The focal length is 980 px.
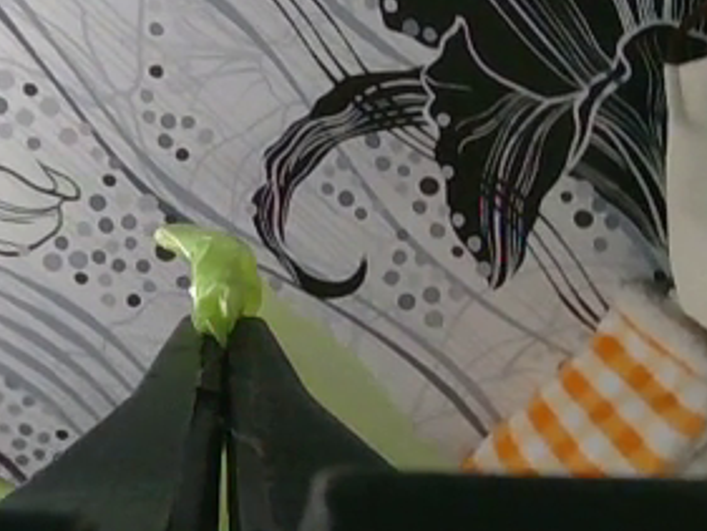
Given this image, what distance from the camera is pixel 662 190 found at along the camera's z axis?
2.683 feet

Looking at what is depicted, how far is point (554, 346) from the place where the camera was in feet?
2.77

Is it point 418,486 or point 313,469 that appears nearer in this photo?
point 418,486

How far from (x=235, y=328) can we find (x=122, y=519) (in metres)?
0.06

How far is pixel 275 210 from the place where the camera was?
0.75 meters

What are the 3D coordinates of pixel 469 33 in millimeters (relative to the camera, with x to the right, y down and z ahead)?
(84, -173, 741)

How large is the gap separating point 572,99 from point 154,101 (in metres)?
0.32

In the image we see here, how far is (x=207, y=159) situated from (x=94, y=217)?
3.79 inches

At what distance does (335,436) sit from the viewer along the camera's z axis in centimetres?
9.6

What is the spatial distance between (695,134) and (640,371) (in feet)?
0.57

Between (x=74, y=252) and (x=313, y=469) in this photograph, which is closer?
(x=313, y=469)

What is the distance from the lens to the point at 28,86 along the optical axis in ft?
2.23

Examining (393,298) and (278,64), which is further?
(393,298)

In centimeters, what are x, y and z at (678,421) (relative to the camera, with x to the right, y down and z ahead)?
(21.2, 10.3, 68.9)

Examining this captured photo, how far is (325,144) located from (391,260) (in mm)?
110

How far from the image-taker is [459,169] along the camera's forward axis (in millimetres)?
776

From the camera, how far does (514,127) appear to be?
30.47 inches

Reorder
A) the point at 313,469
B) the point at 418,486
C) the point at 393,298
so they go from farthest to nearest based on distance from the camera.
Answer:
the point at 393,298, the point at 313,469, the point at 418,486

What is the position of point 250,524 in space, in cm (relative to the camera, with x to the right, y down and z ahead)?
(-0.8, 1.9, 7.4)

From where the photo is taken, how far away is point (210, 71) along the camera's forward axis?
0.70 metres

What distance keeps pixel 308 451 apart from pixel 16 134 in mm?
653

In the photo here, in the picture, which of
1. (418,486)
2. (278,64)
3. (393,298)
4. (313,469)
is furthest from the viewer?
(393,298)

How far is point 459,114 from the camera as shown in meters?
0.76
